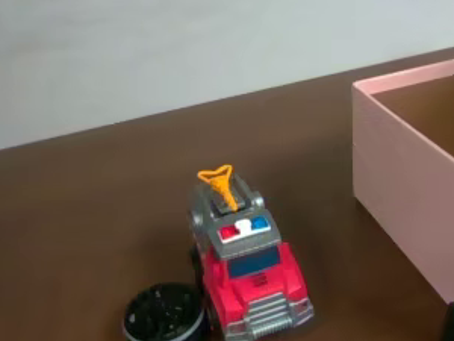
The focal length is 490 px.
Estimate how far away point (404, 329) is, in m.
0.293
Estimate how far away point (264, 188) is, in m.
0.447
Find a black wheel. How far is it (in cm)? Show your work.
Pixel: (165, 319)
Endpoints: (123, 325), (206, 325)
Size in pixels = 206 - 123 = 83 px
Physical size ≈ 5.3 cm
Depth = focal length × physical size / size in pixels = 490 × 5.3 / 83 = 31.3 cm
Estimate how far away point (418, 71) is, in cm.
36.6
